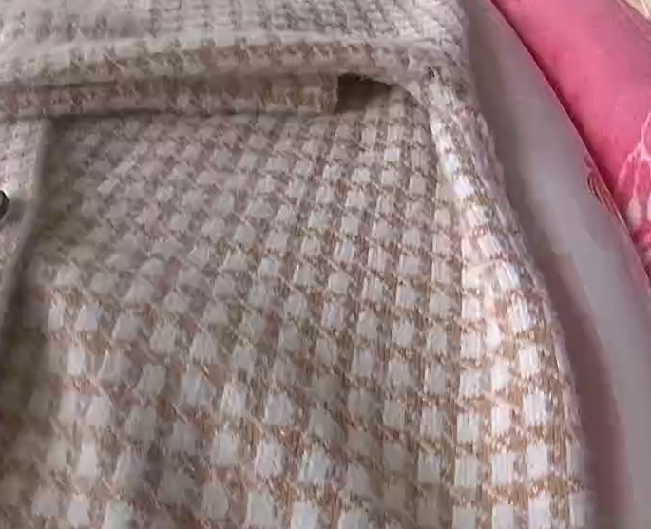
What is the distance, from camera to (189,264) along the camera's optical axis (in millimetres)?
181

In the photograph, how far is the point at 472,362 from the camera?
0.18 m

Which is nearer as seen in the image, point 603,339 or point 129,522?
point 129,522

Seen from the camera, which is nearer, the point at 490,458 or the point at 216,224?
the point at 490,458

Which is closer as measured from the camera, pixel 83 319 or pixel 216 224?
pixel 83 319

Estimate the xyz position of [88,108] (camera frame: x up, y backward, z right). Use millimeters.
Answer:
(73, -239, -99)

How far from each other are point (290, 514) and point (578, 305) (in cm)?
12.3

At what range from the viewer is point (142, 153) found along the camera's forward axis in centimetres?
22.5

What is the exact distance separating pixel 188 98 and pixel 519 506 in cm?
20.4

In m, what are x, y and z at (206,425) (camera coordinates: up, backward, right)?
(-0.042, -0.147, -0.031)

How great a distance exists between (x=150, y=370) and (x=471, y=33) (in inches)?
10.75

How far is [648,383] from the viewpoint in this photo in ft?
0.58

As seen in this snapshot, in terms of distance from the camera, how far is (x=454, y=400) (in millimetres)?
168

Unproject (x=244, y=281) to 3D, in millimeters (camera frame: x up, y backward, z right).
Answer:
(-5, -180, -25)

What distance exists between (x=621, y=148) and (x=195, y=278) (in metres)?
0.23

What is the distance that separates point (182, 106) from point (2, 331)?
134 mm

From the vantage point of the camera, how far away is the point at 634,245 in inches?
9.40

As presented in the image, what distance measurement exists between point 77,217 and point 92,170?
0.098 ft

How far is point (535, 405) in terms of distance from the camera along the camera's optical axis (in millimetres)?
155

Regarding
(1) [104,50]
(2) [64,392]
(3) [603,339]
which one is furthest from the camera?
(1) [104,50]

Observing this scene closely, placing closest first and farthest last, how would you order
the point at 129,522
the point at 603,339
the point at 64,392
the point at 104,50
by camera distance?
the point at 129,522 → the point at 64,392 → the point at 603,339 → the point at 104,50

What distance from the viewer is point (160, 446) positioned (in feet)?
0.46

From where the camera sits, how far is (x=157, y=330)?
6.43 inches
